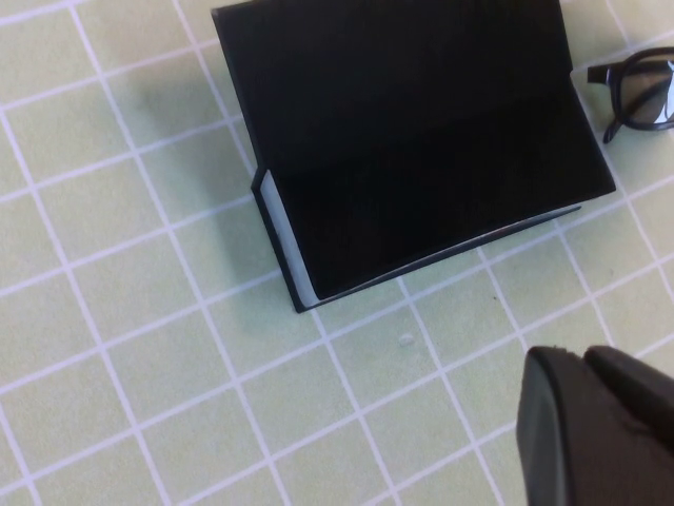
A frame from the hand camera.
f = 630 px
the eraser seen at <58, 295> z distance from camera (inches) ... Not in the image
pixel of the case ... <410, 136>
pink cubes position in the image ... Not visible
